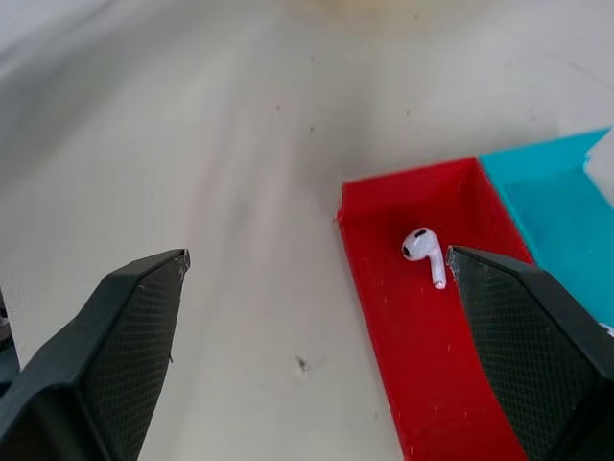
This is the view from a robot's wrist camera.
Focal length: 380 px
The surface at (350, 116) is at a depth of 27 cm.
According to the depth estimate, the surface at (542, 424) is 7 cm from the camera.
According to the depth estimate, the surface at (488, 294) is 8 cm from the camera.
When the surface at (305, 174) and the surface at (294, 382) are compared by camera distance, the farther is the surface at (305, 174).
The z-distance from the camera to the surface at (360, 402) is 18 cm.
